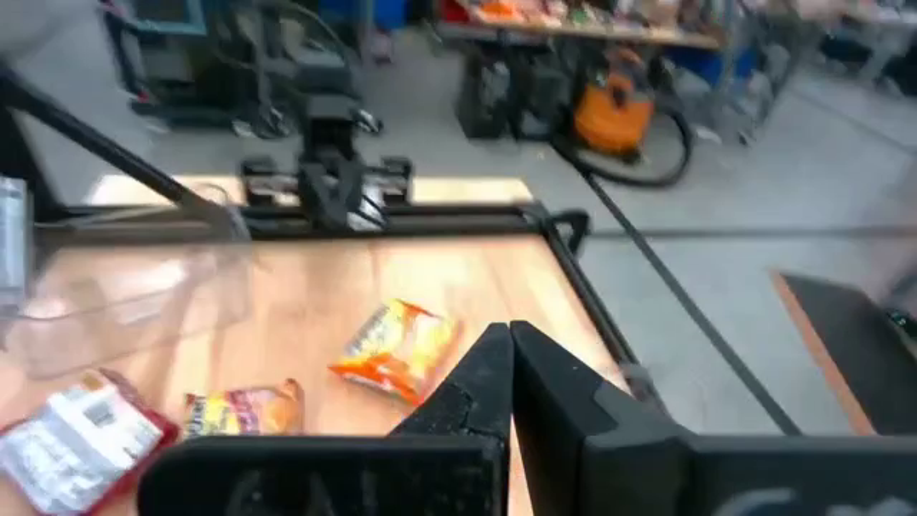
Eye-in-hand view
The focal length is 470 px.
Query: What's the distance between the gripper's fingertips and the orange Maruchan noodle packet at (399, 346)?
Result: about 438 millimeters
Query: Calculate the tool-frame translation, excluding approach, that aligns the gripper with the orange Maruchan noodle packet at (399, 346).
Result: left by 83 millimeters / down by 224 millimeters
